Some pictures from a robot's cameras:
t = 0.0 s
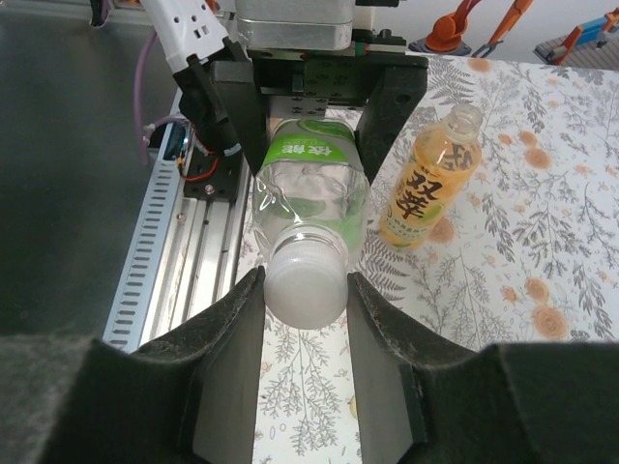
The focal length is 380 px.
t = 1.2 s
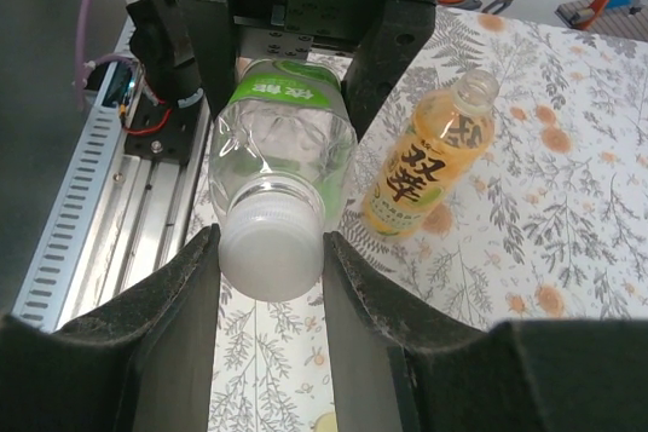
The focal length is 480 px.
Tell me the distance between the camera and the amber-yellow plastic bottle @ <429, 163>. The depth is 36.9 cm.
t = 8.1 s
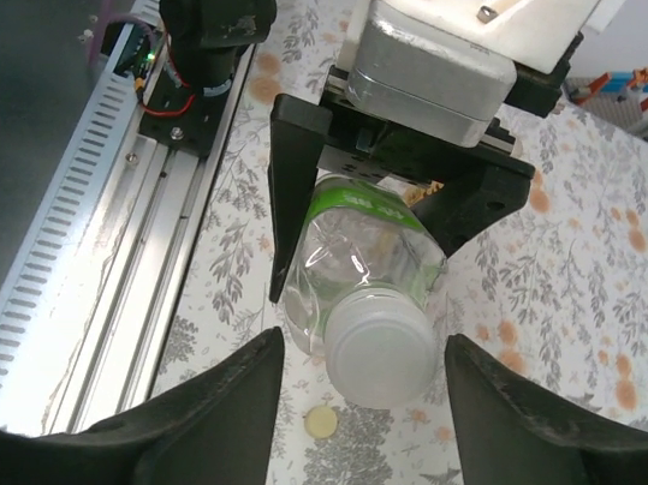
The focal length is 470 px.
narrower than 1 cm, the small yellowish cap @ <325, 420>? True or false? false
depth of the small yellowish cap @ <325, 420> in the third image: Its depth is about 45.0 cm.
